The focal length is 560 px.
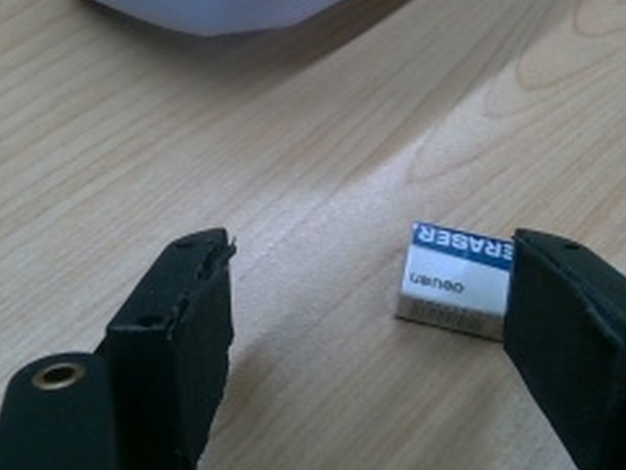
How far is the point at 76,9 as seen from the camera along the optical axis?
0.553 ft

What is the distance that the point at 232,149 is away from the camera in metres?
0.142

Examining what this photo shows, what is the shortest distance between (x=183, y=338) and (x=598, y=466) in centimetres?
5.5

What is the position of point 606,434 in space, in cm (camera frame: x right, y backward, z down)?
(3.7, -6.9, 2.5)

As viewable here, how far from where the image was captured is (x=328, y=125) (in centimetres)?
14.6

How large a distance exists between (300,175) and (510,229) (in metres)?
0.051

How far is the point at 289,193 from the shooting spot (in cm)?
13.5

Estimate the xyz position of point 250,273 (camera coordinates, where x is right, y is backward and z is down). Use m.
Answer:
(-0.014, -0.124, 0.009)

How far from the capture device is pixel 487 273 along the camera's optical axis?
116 mm

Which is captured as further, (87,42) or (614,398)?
(87,42)

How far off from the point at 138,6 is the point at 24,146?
0.149ft

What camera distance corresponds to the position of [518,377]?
11.3 cm

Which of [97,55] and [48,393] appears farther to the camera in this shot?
[97,55]

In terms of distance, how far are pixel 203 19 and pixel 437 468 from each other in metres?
0.108

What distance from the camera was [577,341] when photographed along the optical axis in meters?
0.075

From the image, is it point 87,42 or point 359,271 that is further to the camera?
point 87,42

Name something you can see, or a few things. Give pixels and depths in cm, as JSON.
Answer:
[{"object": "small white eraser", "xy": [455, 279], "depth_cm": 11.6}]

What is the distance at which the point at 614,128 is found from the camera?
14.7 cm
